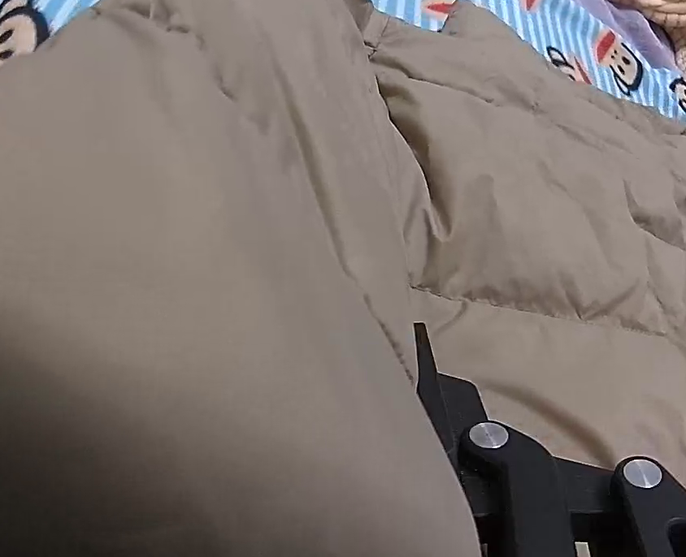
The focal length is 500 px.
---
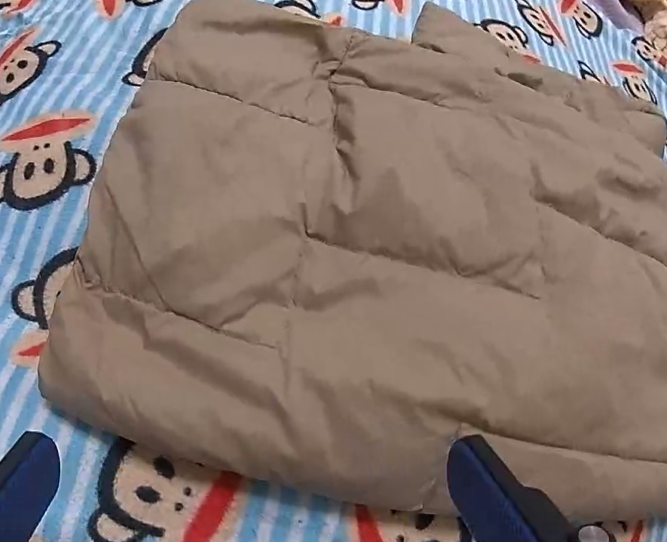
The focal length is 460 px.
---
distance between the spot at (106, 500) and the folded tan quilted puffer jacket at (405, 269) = 18 cm
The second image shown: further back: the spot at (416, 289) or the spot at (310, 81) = the spot at (310, 81)
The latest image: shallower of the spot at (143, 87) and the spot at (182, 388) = the spot at (182, 388)
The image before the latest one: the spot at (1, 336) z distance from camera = 4 cm
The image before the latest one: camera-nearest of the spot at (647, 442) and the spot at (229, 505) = the spot at (229, 505)
